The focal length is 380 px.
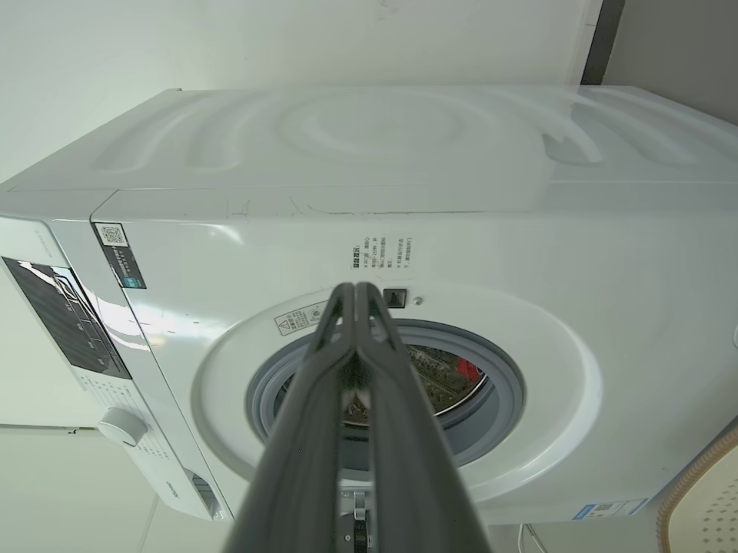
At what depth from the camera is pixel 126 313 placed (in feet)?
1.129

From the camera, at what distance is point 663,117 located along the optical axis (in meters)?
0.549

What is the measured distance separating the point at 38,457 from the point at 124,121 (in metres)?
1.574

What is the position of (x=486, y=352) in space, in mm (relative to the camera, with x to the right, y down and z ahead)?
(125, 81, 413)

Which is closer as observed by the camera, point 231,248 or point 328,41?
point 231,248

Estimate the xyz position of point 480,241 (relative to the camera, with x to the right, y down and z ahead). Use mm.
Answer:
(88, -28, 305)

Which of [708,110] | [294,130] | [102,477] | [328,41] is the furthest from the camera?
[102,477]

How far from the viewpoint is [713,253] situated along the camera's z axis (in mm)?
325

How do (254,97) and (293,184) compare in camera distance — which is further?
(254,97)

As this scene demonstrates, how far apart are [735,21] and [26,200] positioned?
863 mm

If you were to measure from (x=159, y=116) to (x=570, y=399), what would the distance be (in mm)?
667

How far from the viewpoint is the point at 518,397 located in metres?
0.466

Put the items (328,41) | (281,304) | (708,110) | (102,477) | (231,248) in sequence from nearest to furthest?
(231,248), (281,304), (708,110), (328,41), (102,477)

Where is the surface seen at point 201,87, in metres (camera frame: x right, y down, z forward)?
(-0.360, -0.410, 0.794)

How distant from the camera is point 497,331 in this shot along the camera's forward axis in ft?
1.308

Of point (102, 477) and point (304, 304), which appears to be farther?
point (102, 477)

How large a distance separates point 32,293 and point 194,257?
0.615 feet

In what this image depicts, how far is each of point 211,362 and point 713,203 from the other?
0.484m

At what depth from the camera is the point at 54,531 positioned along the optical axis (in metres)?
1.147

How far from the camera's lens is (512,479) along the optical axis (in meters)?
0.579

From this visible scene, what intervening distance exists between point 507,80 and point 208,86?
0.643 meters

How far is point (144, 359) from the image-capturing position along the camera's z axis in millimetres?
384

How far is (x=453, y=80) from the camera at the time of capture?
0.809m
